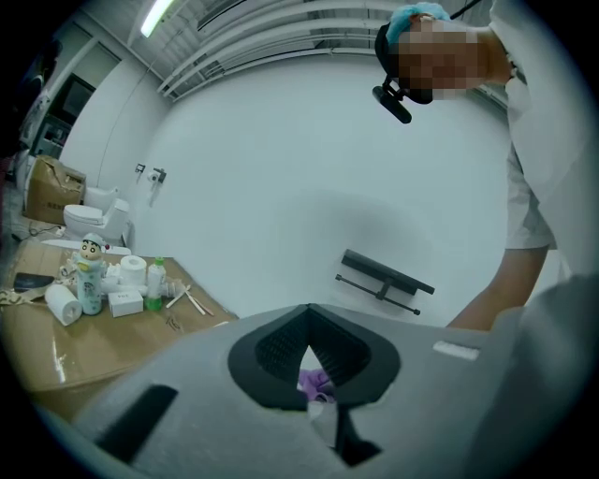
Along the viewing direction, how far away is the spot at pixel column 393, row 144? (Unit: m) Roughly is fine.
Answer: 0.48 meters.
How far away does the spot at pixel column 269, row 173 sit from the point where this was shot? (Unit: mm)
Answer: 606 millimeters.
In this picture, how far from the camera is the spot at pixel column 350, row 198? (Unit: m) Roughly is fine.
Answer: 0.50 meters.
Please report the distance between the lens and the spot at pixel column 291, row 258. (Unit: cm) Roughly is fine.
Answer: 52 centimeters.
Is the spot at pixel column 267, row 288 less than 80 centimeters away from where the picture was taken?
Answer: Yes.
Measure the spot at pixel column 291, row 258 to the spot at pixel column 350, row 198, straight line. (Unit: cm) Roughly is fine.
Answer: 31 centimeters.
